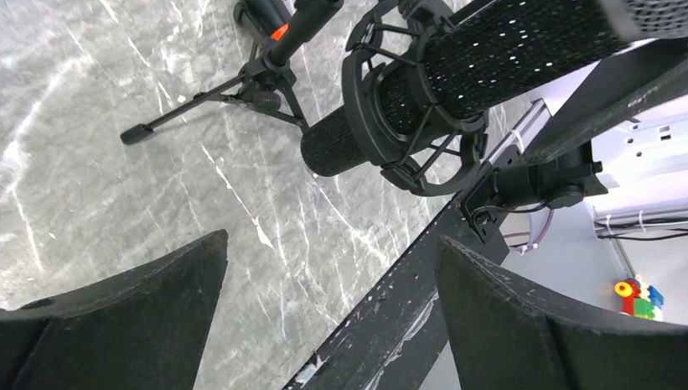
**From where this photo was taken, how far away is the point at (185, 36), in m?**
0.326 meters

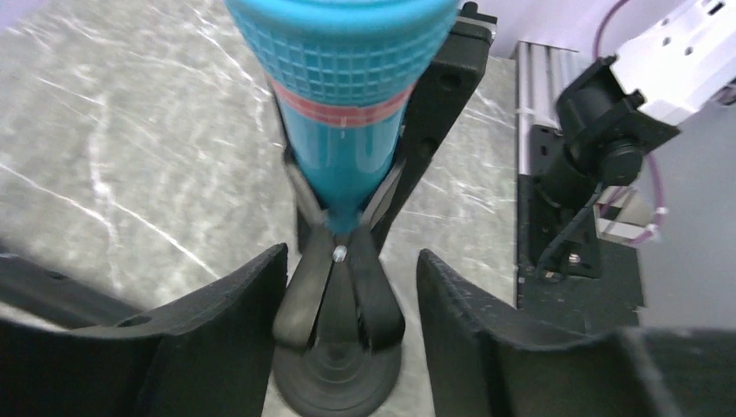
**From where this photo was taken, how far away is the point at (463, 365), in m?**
0.078 meters

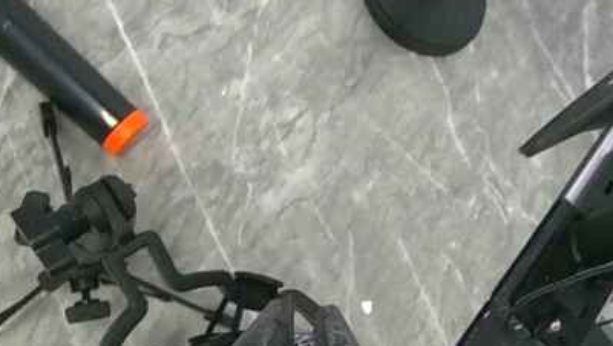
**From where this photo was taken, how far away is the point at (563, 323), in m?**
0.510 meters

